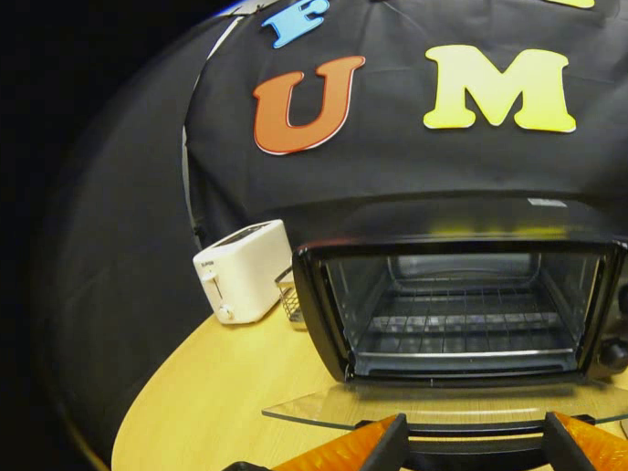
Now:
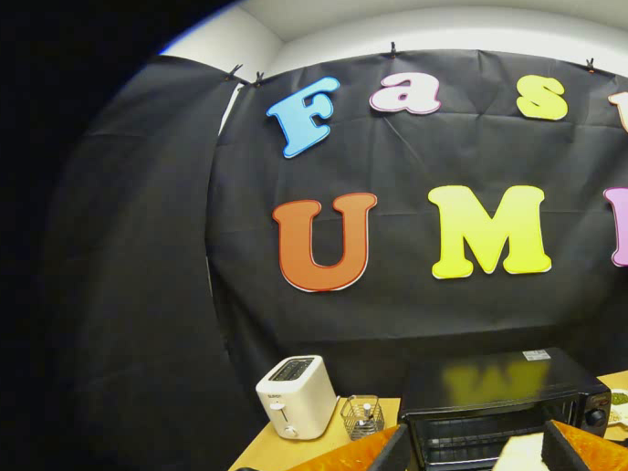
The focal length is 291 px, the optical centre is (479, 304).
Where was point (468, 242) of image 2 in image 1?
[471, 93]
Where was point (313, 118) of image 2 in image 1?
[308, 15]
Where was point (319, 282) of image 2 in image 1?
[291, 143]
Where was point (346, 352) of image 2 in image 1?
[315, 216]
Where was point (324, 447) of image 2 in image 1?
[263, 336]
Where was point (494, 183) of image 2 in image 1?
[506, 46]
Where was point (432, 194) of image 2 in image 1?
[430, 52]
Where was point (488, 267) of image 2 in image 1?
[495, 119]
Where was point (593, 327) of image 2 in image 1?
[624, 213]
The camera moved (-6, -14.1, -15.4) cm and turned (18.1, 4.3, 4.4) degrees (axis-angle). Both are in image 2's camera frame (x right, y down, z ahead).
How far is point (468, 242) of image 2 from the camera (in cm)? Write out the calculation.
Match in image 1: (471, 93)
Lens distortion: too large to triangulate
Depth by eye ≈ 72.3 cm
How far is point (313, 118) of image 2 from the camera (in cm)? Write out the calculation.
Match in image 1: (308, 15)
Lens distortion: too large to triangulate
Depth by eye ≈ 58.0 cm
